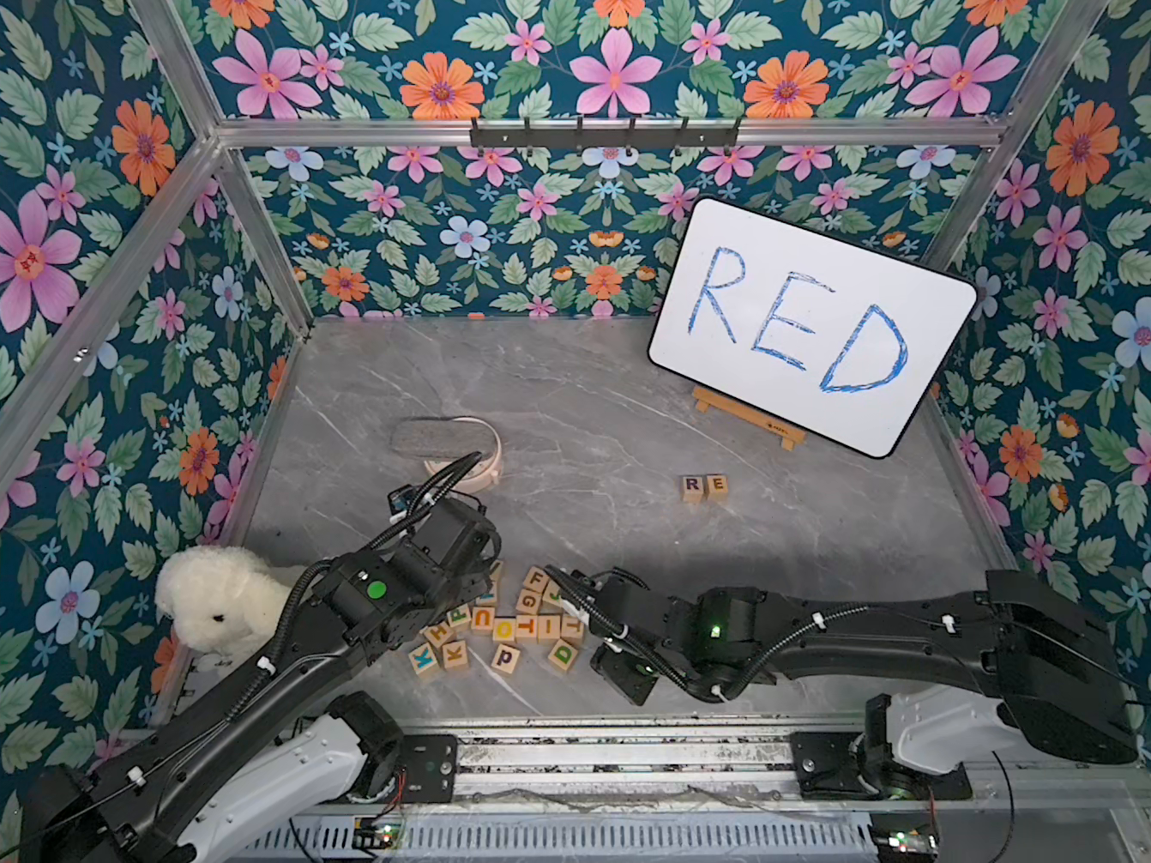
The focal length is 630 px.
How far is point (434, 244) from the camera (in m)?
1.123
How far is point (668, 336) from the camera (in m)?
1.058
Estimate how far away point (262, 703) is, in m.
0.458
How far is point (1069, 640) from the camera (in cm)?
46.5
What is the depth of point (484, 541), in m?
0.614
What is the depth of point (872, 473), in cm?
101.7
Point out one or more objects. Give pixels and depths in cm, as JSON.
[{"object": "aluminium base rail", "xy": [544, 766], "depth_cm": 76.4}, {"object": "whiteboard with RED written", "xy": [844, 343], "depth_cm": 93.6}, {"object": "wooden block purple P", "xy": [505, 660], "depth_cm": 81.0}]
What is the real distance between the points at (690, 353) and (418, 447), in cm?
46.8
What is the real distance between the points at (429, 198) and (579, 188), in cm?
25.3
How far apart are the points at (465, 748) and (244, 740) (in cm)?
39.3
